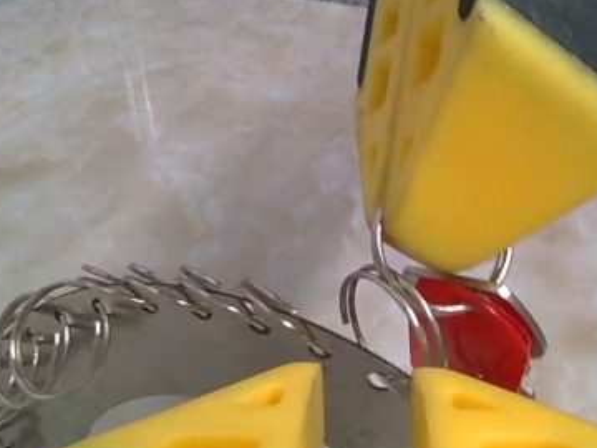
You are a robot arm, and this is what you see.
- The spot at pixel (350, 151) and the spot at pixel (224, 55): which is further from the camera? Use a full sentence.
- Between the spot at pixel (350, 151) and the spot at pixel (224, 55), the more distant from the lens is the spot at pixel (224, 55).
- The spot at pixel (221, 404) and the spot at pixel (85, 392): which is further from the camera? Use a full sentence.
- Between the spot at pixel (221, 404) and the spot at pixel (85, 392), the more distant from the lens is the spot at pixel (85, 392).
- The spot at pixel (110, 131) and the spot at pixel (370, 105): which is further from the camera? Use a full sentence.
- Between the spot at pixel (110, 131) and the spot at pixel (370, 105), the more distant from the lens is the spot at pixel (110, 131).
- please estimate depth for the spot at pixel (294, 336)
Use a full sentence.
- The spot at pixel (294, 336) is at a depth of 0.114 m.
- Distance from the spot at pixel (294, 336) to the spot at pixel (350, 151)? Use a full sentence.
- Measured point to point, the spot at pixel (350, 151) and the spot at pixel (294, 336) are 0.306 m apart.
